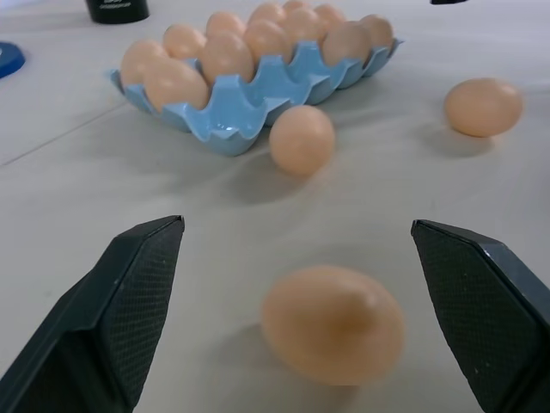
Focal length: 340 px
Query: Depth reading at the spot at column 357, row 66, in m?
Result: 0.265 meters
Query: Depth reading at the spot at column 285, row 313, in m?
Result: 0.107 meters
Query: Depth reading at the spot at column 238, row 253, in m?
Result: 0.159 meters
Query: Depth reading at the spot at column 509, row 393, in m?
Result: 0.062 meters
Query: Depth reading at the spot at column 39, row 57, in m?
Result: 0.373 meters
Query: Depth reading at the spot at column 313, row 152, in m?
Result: 0.186 meters
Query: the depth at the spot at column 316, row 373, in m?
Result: 0.103 meters
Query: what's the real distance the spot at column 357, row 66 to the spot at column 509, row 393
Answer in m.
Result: 0.251 meters
